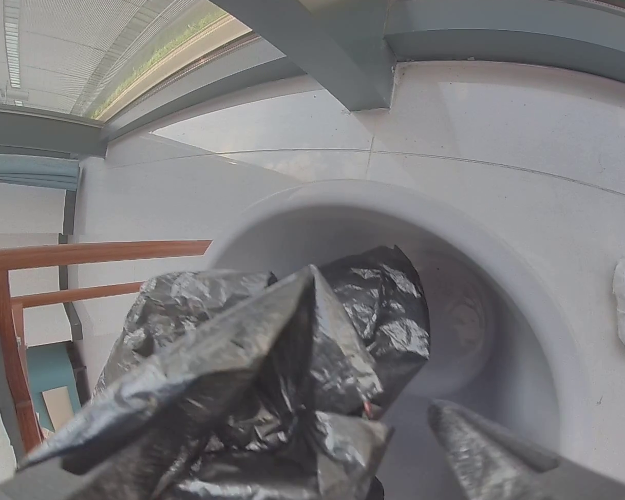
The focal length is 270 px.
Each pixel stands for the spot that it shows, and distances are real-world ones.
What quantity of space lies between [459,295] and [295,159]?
311mm

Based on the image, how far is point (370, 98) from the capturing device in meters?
0.315

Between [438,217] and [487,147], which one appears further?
[487,147]

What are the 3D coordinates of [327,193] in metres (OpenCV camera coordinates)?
(0.006, -0.022, 0.104)

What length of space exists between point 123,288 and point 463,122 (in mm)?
766

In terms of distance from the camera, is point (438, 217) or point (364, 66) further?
point (364, 66)

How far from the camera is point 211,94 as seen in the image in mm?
542

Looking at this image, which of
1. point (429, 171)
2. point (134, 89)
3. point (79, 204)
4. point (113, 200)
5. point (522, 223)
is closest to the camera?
point (522, 223)

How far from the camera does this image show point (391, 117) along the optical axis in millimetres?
331

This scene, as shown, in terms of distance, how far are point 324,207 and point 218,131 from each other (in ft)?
1.781

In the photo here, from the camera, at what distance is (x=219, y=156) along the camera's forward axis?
1.773 ft

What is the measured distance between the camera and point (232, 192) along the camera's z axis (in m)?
0.508

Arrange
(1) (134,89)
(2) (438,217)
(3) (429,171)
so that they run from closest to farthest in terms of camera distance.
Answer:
(2) (438,217)
(3) (429,171)
(1) (134,89)

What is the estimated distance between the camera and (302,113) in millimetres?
415

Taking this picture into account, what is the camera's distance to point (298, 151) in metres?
0.418

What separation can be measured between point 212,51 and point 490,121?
0.553 meters

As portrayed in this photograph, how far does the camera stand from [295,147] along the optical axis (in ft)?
1.384

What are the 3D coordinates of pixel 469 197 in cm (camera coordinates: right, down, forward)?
(17.8, -6.2, 27.7)

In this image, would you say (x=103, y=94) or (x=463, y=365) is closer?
(x=463, y=365)

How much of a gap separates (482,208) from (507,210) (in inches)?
1.09

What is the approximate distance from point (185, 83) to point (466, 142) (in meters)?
0.623

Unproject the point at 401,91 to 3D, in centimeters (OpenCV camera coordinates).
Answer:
(11.8, -21.3, 32.2)

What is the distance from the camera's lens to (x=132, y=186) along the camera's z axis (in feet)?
2.807
